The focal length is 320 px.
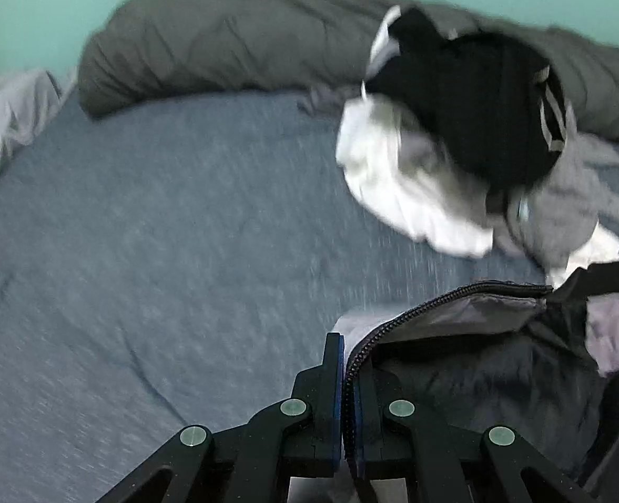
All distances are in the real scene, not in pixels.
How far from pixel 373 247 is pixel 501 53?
297mm

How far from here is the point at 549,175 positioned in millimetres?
370

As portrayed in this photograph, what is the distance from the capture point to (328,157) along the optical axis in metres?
0.472

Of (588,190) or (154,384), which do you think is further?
(588,190)

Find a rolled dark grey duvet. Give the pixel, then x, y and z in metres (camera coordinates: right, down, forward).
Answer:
(217, 40), at (-0.192, -0.413, 0.524)

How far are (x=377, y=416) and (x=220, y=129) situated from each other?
21.76 inches

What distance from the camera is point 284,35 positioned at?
53.1cm

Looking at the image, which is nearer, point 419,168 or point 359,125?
point 419,168

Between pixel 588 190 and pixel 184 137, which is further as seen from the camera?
pixel 184 137

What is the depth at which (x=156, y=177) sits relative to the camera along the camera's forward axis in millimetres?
465

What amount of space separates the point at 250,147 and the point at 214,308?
277mm

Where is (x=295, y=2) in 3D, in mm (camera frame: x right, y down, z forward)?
(-47, -541, 554)

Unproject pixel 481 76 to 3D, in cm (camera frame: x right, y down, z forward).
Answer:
(19.1, -20.4, 29.3)

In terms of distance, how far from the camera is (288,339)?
1.014 ft

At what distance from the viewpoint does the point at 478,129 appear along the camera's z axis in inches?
11.37

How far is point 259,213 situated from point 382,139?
19.5 cm

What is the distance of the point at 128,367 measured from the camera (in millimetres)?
289

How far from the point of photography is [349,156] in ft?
1.448

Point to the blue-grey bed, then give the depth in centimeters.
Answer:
(160, 277), 35.6 centimeters
